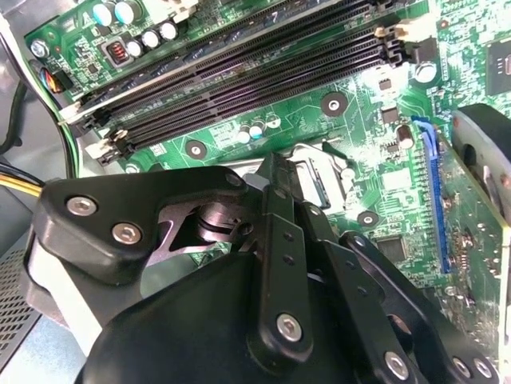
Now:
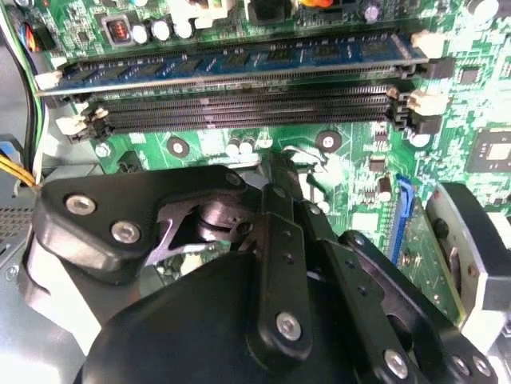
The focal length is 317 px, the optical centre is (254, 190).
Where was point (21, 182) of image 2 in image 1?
hidden
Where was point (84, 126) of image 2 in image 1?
[108, 147]
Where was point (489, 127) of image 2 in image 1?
[499, 38]
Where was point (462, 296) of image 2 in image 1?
[505, 211]
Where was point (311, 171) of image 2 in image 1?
[326, 139]
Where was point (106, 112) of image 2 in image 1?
[126, 131]
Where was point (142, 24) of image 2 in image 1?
[134, 39]
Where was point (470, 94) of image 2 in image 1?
[465, 10]
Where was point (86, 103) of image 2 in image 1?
[108, 128]
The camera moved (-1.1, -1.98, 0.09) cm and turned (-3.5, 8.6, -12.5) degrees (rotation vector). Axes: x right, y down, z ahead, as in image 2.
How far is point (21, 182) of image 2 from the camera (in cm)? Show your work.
In image 1: hidden, so can't triangulate
Depth ≈ 17.4 cm
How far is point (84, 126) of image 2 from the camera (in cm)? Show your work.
In image 1: (108, 147)
Lens distortion: small
Corrected for the turn = (108, 147) rotated by (3.5, -8.6, 12.5) degrees = (60, 83)
Shift in y = 83 - 126 = -43 px
Pixels from centre = 83 - 190 = -107 px
Depth = (focal length × move down - pixels from centre × move ahead) / shift = (317 × (-1.98) - (-107) × 0.09) / (-43) = (-627.66 - (-9.63)) / (-43) = -618.03 / (-43) = 14.4 cm
